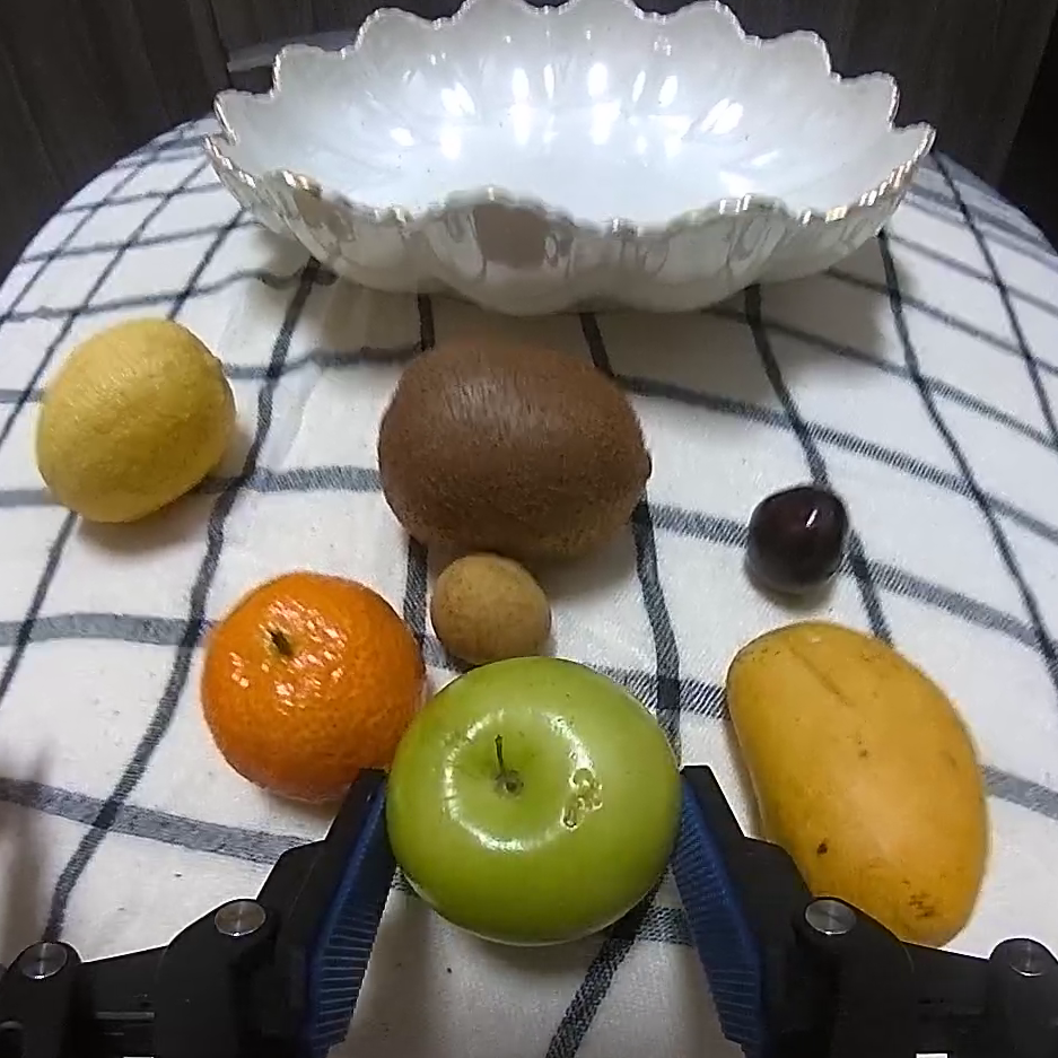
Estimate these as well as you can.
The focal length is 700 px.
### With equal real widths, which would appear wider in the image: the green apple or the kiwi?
the green apple

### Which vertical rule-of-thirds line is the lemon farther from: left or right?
right

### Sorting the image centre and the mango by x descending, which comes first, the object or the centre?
the object

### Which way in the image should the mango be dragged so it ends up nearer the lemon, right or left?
left

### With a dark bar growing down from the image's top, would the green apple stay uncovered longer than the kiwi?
yes

